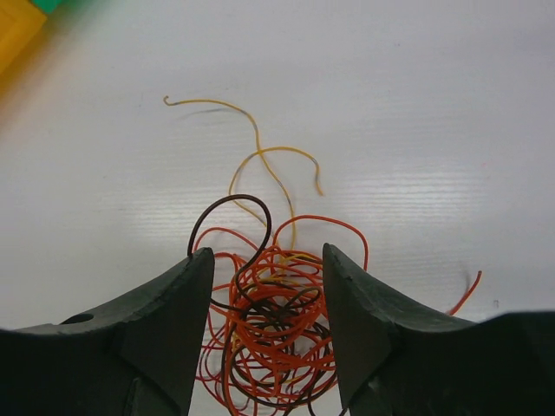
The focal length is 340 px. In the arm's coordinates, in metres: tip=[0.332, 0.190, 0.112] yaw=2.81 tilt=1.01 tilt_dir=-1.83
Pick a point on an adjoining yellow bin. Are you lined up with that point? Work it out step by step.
Adjoining yellow bin: pixel (22, 19)
Spot straight below the gripper: (285, 255)
Offset right in the picture ≈ -0.172 m
Offset up in the picture ≈ 0.160 m
Picture right, in the arm's axes = (cos(yaw), sin(yaw)) = (cos(2.81), sin(2.81)) = (-0.946, 0.326)
Picture up, in the arm's axes = (-sin(yaw), cos(yaw)) = (-0.326, -0.946)
Move = offset right × picture right + offset up × picture up = -0.172 × (-0.946, 0.326) + 0.160 × (-0.326, -0.946) = (0.111, -0.207) m
Target = tip + move = (0.332, 0.190) + (0.111, -0.207) = (0.443, -0.017) m
Distance to move = √(0.111² + (-0.207)²) = 0.235 m
Lined up (within 0.02 m)? 0.235 ≥ 0.02, so no
